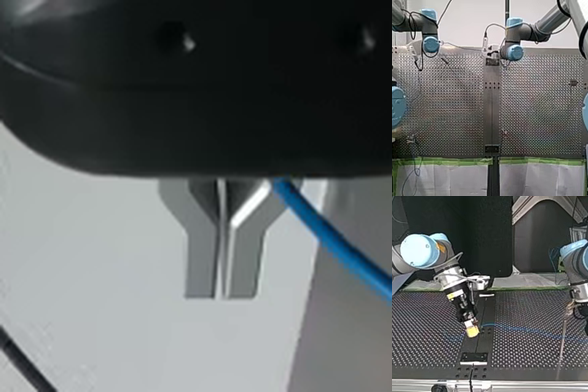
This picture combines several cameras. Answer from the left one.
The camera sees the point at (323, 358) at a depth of 26cm.
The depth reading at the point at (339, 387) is 25cm.
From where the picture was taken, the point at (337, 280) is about 27cm away.
